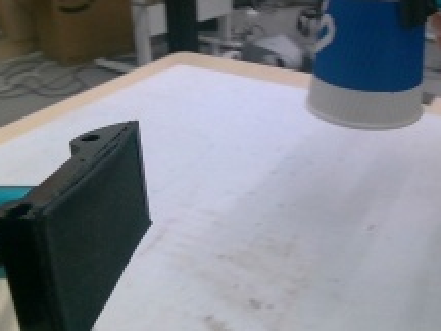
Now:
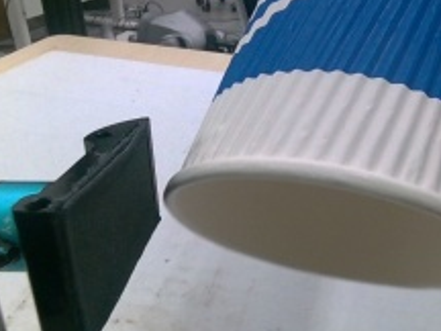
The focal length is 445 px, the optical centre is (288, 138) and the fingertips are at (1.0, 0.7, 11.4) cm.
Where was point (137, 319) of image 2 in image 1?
[235, 258]
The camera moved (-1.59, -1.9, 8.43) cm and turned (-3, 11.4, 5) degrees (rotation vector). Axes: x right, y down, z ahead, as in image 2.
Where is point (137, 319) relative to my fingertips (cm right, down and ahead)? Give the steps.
Match in image 1: (235, 258)
Lens distortion: small
Without the rotation = (235, 258) rotated by (3, -11.4, -5) degrees = (153, 246)
Parallax in y = 246 - 319 = -73 px
Pixels from centre = 246 - 138 = 108 px
Depth = (focal length * move down - pixels from centre * move ahead) / parallax = (445 * (-1.9) - 108 * 8.43) / (-73) = (-845.5 - 910.44) / (-73) = -1755.94 / (-73) = 24.1 cm
Right of the camera = (x - centre x) * depth / focal length = (137 - 288) * 24.1 / 445 = -8.2 cm
Down from the camera = (y - centre y) * depth / focal length = (319 - 138) * 24.1 / 445 = 9.8 cm
From the fingertips = (right, down, depth) - fingertips = (-8.2, 9.8, 24.1) - (1.0, 0.7, 11.4) = (-9.2, 9.1, 12.7) cm
Between the fingers? no
